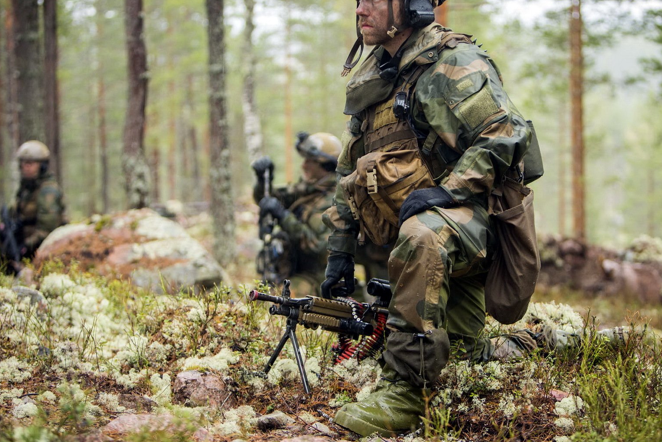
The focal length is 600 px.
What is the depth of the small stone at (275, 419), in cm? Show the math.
Opposite edges: (256, 427), (290, 416)
Actual size ≈ 19.1 cm
Apparent size = √((290 − 256)² + (427 − 416)²) = 36 px
Distance from the camera = focal length × actual size ÷ apparent size = 600 × 19.1 ÷ 36 = 318.3 cm
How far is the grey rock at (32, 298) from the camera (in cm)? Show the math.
Opposite edges: (11, 288), (47, 303)
Actual size ≈ 30.3 cm
Apparent size = √((47 − 11)² + (303 − 288)²) = 39 px
Distance from the camera = focal length × actual size ÷ apparent size = 600 × 30.3 ÷ 39 = 466.2 cm
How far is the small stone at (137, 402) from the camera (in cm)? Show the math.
Opposite edges: (118, 398), (156, 405)
Actual size ≈ 21.7 cm
Apparent size = √((156 − 118)² + (405 − 398)²) = 39 px
Distance from the camera = focal length × actual size ÷ apparent size = 600 × 21.7 ÷ 39 = 333.8 cm
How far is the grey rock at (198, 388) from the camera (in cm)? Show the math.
Opposite edges: (173, 391), (228, 392)
Actual size ≈ 32.7 cm
Apparent size = √((228 − 173)² + (392 − 391)²) = 55 px
Distance from the camera = focal length × actual size ÷ apparent size = 600 × 32.7 ÷ 55 = 356.7 cm
